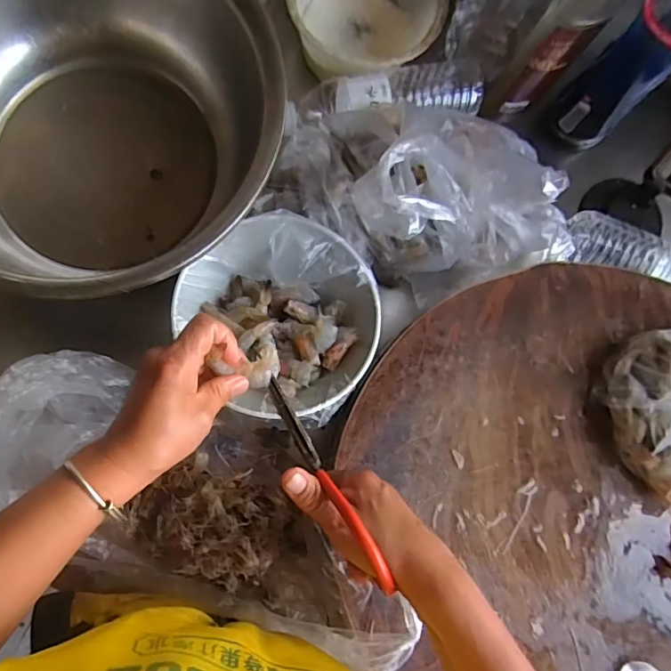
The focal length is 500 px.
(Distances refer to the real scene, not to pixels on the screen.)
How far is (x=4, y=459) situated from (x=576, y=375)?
1.728 ft

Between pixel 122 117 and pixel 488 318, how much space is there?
0.45 metres

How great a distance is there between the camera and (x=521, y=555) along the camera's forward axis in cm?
45.8

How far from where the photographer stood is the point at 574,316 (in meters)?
0.51

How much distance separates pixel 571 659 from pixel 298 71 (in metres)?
0.69

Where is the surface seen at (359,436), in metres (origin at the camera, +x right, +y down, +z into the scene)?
(0.019, 0.093, 0.448)

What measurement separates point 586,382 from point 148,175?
1.609ft

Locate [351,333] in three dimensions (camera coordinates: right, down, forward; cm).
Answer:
(1.2, 0.1, 48.5)

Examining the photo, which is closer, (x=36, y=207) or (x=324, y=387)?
(x=324, y=387)

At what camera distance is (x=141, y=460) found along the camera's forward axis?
30.3cm

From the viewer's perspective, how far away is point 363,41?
25.37 inches

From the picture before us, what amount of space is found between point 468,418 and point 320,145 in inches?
11.71

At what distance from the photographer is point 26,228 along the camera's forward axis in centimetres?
50.2

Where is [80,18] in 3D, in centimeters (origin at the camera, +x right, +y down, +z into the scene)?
(-27.5, -33.4, 53.8)

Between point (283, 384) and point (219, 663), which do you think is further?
point (283, 384)

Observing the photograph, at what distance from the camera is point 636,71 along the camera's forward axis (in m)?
0.55

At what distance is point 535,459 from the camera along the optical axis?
18.97 inches

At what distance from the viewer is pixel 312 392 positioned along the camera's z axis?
46.2 centimetres

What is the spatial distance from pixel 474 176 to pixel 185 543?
0.41m

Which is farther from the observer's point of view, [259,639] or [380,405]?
[380,405]

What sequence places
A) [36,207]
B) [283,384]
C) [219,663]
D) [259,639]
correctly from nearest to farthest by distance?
[219,663], [259,639], [283,384], [36,207]

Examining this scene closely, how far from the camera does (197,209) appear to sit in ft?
1.84

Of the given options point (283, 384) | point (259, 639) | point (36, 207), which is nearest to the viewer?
point (259, 639)
